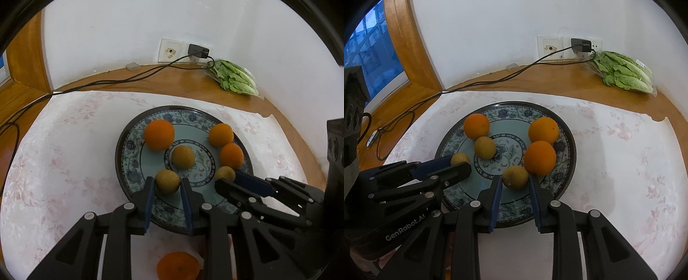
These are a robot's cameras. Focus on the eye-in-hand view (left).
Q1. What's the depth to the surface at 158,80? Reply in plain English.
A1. The z-distance from the camera to the surface at 158,80 is 29.8cm.

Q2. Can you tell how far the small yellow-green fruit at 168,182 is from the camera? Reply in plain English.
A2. Along the camera's viewing axis, the small yellow-green fruit at 168,182 is 11.5cm out.

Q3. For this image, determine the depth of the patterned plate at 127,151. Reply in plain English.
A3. Seen from the camera, the patterned plate at 127,151 lies at a depth of 14.2cm.

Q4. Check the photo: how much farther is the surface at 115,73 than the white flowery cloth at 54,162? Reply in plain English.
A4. The offset in depth of the surface at 115,73 relative to the white flowery cloth at 54,162 is 17.0cm.

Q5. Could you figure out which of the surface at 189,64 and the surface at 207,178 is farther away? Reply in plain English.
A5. Of the two, the surface at 189,64 and the surface at 207,178, the farther is the surface at 189,64.

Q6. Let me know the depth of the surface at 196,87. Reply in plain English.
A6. Looking through the camera, the surface at 196,87 is about 31.2cm away.

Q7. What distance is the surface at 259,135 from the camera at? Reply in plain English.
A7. The camera sees the surface at 259,135 at a depth of 23.8cm.

